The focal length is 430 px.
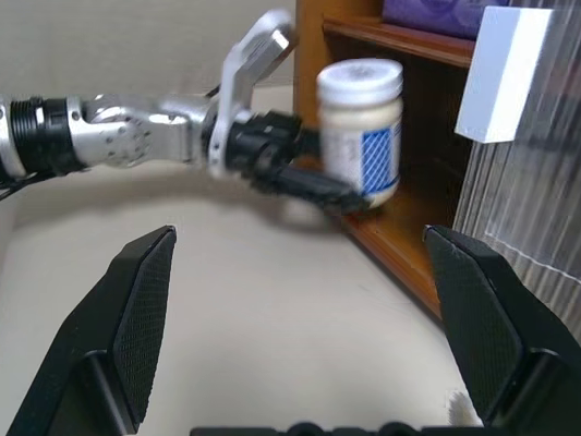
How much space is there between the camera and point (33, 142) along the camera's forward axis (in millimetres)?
303

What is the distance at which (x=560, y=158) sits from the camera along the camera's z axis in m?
0.18

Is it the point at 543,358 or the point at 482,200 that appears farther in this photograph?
the point at 482,200

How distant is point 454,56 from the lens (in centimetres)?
23.3

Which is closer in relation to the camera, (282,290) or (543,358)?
(543,358)

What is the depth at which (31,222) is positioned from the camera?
14.35 inches

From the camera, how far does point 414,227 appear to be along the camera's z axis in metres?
0.33

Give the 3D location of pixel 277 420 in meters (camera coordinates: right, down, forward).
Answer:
(-0.007, 0.105, 0.223)

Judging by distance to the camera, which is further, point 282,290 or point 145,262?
point 282,290

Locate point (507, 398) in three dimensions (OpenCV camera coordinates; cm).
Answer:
(3.7, 3.1, 7.5)

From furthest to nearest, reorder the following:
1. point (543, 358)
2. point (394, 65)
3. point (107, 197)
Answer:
point (107, 197), point (394, 65), point (543, 358)

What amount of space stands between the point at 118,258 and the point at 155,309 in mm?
13

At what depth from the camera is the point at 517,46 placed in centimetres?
17.4

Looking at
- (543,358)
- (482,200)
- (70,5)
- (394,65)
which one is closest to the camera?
(543,358)

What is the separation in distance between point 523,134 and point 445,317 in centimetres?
12.9

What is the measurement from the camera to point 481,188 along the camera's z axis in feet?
0.72

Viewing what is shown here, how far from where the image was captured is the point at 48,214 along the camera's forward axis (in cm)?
37.8

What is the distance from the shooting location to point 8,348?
0.25 m

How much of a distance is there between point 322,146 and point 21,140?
0.22m

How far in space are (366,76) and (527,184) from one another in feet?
0.42

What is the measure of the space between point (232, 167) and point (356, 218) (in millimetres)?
104

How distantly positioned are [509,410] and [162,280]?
0.07 meters

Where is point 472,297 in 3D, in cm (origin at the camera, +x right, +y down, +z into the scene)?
(3.6, 1.6, 8.7)
